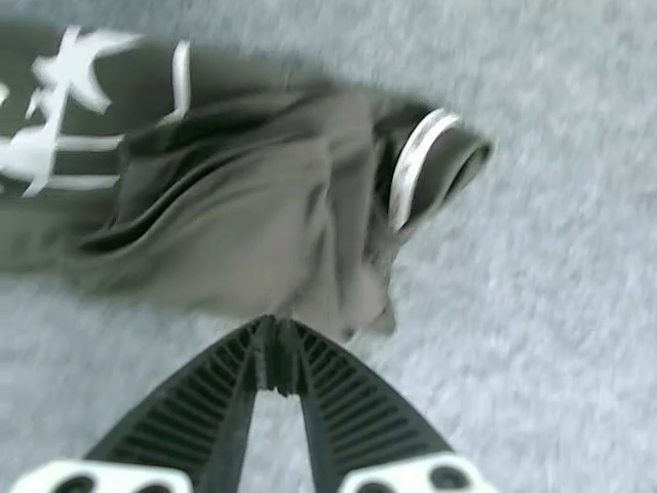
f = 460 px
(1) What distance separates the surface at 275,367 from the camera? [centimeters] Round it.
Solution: 12 centimeters
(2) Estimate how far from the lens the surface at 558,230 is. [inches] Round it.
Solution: 9 inches
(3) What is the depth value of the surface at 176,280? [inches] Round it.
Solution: 8 inches
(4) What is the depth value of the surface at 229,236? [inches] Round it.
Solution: 7 inches
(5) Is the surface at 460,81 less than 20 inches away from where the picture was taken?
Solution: yes
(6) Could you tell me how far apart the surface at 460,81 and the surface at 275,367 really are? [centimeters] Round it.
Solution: 17 centimeters
